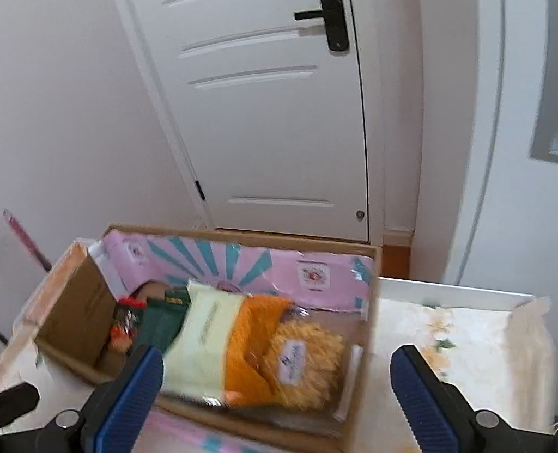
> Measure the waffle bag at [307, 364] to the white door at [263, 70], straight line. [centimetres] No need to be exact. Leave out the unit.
101
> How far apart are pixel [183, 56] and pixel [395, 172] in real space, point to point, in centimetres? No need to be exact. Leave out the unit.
88
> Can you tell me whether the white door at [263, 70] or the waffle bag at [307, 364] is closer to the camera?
waffle bag
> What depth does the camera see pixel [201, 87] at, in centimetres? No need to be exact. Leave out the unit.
115
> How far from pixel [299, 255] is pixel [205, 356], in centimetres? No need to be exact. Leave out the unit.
12
